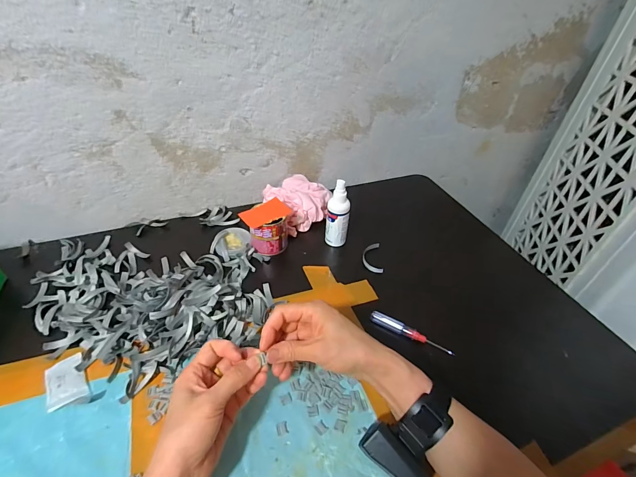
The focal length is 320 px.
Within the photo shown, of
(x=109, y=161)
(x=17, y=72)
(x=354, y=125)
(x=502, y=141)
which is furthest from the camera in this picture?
(x=502, y=141)

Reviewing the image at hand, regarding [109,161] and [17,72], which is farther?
[109,161]

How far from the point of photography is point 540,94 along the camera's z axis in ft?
2.622

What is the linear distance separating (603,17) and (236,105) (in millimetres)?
809

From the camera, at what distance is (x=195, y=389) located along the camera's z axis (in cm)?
30.9

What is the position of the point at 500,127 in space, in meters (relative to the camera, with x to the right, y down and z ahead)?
(0.472, -0.288, 0.836)

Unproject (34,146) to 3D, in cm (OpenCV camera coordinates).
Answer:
(-42.8, -13.9, 48.7)

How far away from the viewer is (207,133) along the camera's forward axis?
56.9cm

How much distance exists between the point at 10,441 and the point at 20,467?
0.119 feet

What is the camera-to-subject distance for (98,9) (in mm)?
420

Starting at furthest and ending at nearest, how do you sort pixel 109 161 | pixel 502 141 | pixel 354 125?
1. pixel 502 141
2. pixel 354 125
3. pixel 109 161

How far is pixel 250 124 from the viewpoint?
586mm

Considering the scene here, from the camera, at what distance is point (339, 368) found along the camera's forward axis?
32.2 centimetres

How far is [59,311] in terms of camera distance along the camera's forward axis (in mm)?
457

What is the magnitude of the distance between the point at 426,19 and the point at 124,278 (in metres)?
0.685

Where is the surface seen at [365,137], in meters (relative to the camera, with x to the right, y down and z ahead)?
(0.103, -0.218, 0.697)

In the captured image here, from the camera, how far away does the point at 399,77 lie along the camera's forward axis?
639 millimetres

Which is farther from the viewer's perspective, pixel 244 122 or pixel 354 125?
pixel 354 125

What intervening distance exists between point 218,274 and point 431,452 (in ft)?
1.218

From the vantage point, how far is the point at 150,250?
1.854ft

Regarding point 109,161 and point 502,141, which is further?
point 502,141

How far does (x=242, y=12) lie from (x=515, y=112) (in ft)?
2.292

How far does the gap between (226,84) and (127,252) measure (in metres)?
0.330
